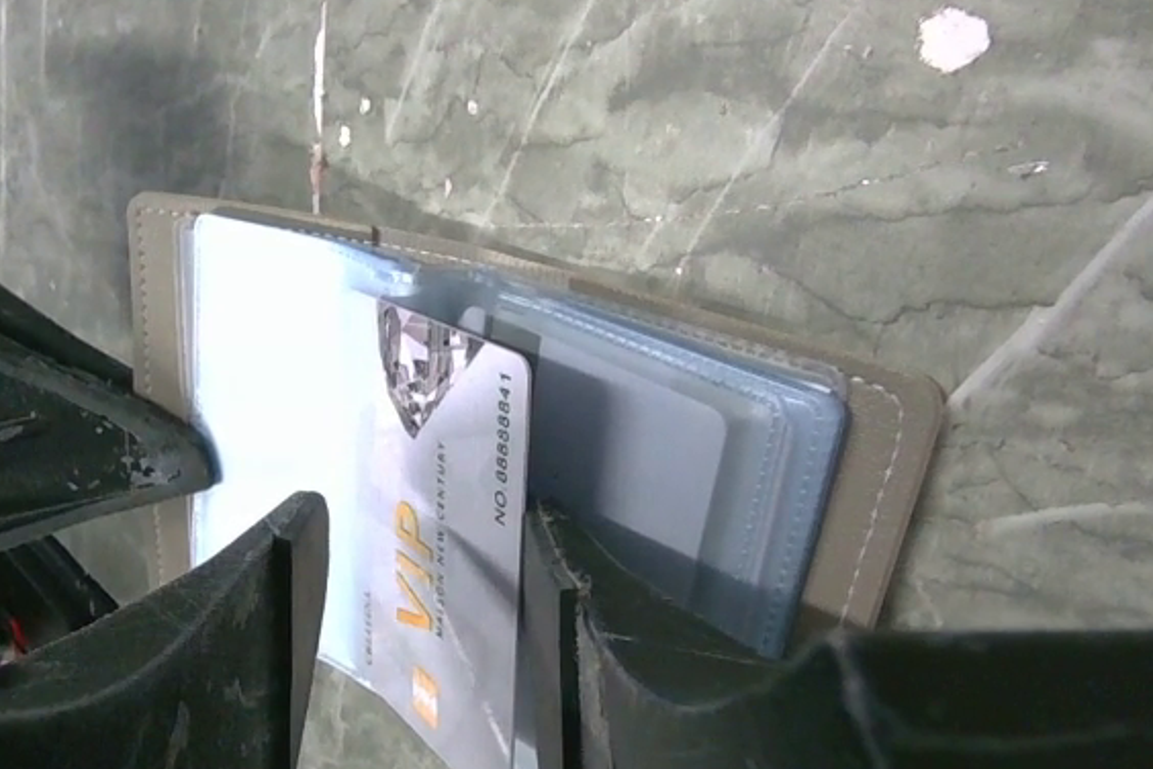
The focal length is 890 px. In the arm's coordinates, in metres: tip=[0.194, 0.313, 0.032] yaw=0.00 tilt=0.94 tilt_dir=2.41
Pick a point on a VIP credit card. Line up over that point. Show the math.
VIP credit card: at (450, 395)
Spot straight below the gripper: (443, 510)
Error right in the image ~ 0.001 m
Error up in the image ~ 0.021 m
Image right, in the arm's axes = (cos(yaw), sin(yaw)) = (cos(0.00), sin(0.00)) = (1.000, 0.000)
Image up, in the arm's axes = (-sin(yaw), cos(yaw)) = (0.000, 1.000)
Move = error right * image right + error up * image up = 0.001 * (1.000, 0.000) + 0.021 * (0.000, 1.000) = (0.001, 0.021) m
Target = tip + move = (0.194, 0.313) + (0.001, 0.021) = (0.195, 0.334) m
Distance to move = sqrt(0.001**2 + 0.021**2) = 0.021 m
Lined up already (within 0.02 m)? 0.021 >= 0.02, so no
